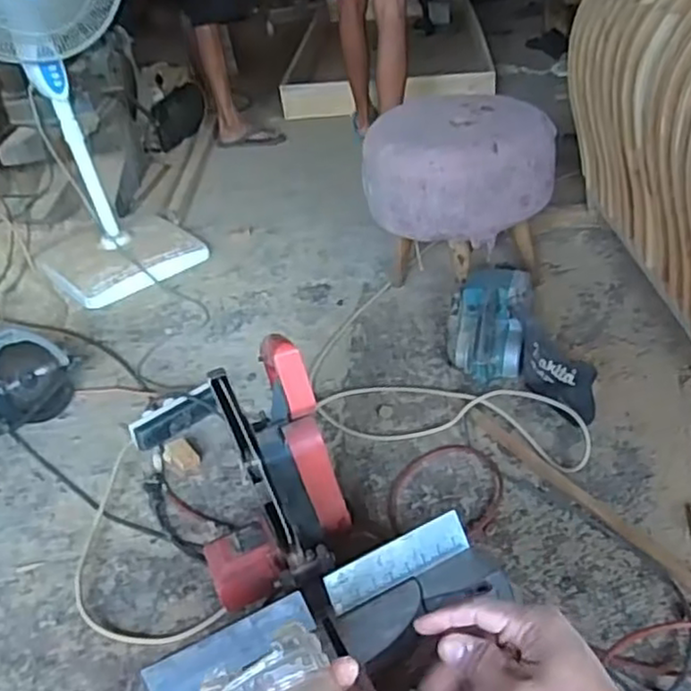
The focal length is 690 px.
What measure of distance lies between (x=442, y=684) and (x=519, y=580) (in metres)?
0.66

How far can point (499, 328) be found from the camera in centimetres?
144.0

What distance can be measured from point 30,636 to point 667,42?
1.37 metres

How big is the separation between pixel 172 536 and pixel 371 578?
468 mm

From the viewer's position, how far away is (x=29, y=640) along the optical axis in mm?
1106

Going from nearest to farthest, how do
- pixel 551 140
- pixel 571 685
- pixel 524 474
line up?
pixel 571 685, pixel 524 474, pixel 551 140

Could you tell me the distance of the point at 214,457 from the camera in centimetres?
138.5

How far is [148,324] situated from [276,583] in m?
0.97

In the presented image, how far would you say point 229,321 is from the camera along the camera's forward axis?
177.7cm

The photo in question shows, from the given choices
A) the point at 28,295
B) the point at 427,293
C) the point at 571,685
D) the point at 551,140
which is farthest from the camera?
the point at 28,295

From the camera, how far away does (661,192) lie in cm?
117.0

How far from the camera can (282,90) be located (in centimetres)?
283.1

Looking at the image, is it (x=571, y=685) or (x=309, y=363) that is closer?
(x=571, y=685)

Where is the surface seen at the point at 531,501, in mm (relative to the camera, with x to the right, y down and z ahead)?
(326, 274, 1157)

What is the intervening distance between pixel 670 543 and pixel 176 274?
140.3cm

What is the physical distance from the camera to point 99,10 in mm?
1644

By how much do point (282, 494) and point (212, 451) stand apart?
0.42m

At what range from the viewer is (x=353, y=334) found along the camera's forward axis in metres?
1.67

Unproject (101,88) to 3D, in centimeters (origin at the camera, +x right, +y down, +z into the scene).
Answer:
(-69.0, -73.6, 225.2)

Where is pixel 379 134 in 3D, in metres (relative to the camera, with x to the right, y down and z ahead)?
(0.084, -0.448, 1.562)

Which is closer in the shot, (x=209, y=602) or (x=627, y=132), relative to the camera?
(x=209, y=602)

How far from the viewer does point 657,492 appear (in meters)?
1.13

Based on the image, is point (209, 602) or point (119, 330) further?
point (119, 330)
